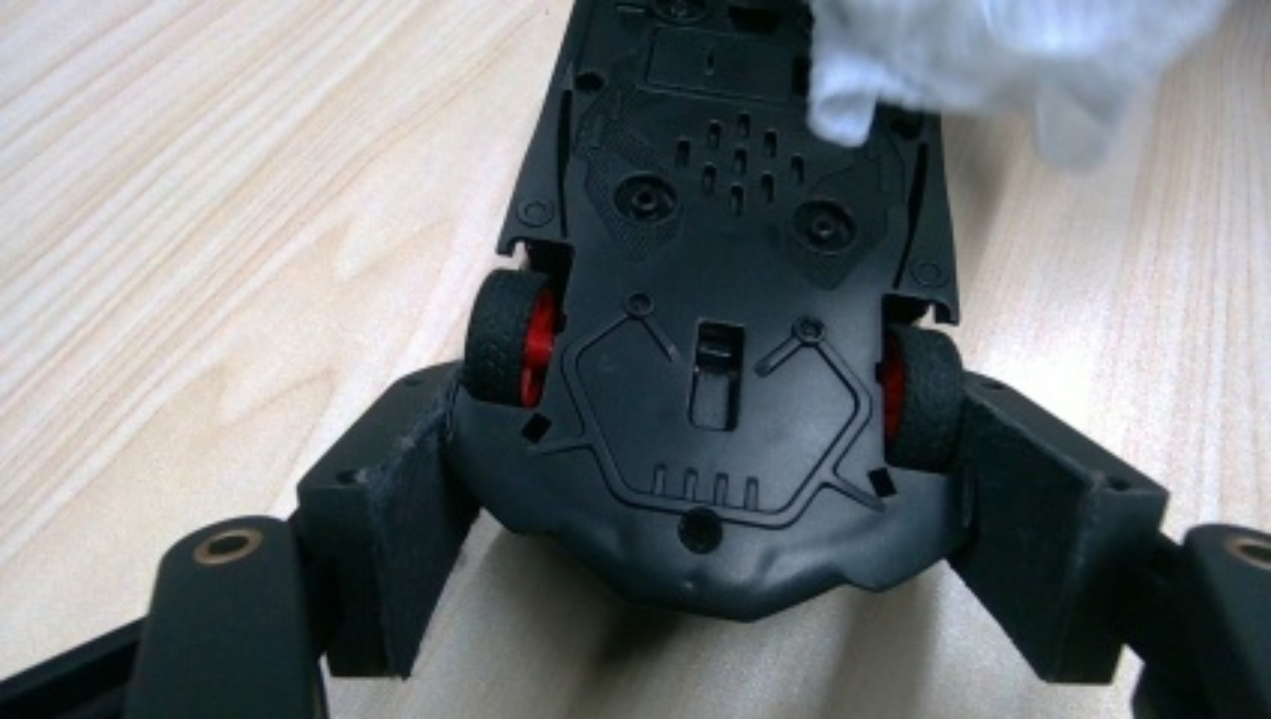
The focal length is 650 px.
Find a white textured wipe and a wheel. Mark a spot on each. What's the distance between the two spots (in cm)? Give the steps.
White textured wipe: at (1047, 58), depth ~ 8.7 cm
Wheel: at (514, 310), depth ~ 7.9 cm
Difference across the image ~ 7.9 cm
Depth difference = 8.7 - 7.9 = 0.8 cm
Total distance = sqrt(difference across the image**2 + depth difference**2) = sqrt(7.9**2 + 0.8**2) = 7.9 cm
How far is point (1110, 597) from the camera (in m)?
0.061
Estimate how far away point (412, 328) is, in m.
0.131
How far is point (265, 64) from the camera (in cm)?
17.4
